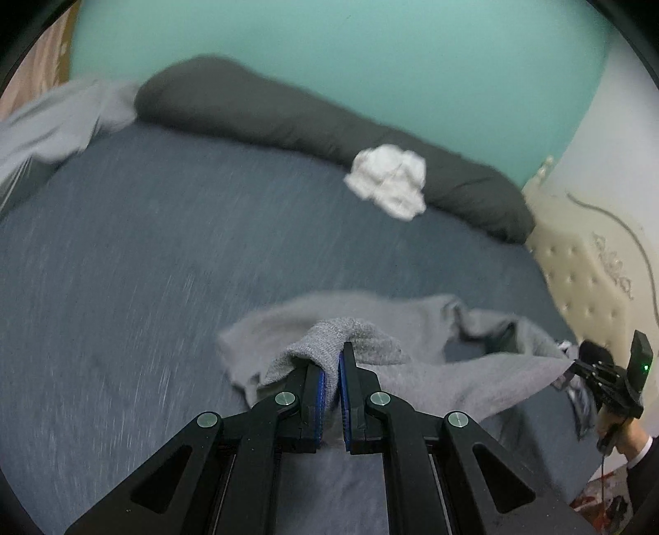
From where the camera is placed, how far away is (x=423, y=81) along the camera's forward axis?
30.28 inches

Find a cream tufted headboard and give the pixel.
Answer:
(585, 280)

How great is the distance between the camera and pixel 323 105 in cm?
71.6

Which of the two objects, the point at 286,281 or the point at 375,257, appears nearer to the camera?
the point at 286,281

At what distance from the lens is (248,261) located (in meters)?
0.40

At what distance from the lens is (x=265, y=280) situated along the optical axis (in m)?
0.39

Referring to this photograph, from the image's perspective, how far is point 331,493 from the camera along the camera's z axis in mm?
222

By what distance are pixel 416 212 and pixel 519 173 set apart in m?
0.92

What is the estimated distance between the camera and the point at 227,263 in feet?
1.25

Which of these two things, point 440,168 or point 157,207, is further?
point 440,168

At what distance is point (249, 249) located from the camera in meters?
0.42

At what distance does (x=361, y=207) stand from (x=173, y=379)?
60.8 centimetres

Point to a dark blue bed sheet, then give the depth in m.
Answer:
(144, 255), 0.319 m

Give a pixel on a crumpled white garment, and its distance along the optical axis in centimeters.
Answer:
[389,185], 74.4 centimeters

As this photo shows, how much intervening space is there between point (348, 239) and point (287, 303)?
237 millimetres

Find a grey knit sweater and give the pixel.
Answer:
[412,342]

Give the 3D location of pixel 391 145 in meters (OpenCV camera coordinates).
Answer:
(0.209, -0.464, 0.762)

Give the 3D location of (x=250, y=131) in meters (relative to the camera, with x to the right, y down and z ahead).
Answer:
(-0.235, -0.437, 0.622)

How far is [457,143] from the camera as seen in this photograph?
0.97m

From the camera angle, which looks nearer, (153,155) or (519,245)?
(153,155)

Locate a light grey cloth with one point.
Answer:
(54, 119)

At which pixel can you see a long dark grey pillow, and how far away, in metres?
(288,111), 0.641 metres

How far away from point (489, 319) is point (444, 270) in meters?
0.21
